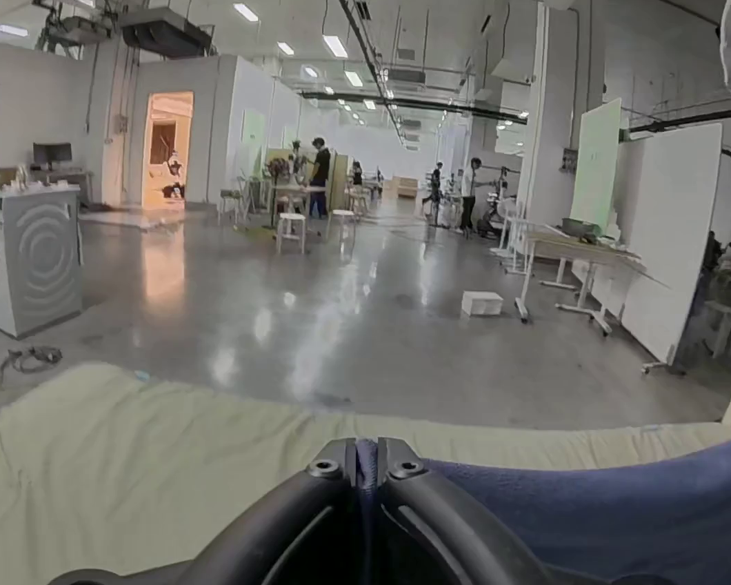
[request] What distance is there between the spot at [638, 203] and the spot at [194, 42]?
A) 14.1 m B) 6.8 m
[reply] B
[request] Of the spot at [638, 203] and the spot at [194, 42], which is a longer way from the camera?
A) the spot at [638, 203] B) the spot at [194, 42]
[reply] B
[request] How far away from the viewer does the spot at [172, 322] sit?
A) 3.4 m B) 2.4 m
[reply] B
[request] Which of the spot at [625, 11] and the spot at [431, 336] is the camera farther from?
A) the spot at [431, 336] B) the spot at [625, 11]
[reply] B
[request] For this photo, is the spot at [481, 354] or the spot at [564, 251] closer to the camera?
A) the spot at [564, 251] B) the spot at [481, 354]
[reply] B
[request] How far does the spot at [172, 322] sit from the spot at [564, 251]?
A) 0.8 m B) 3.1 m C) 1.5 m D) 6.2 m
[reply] B
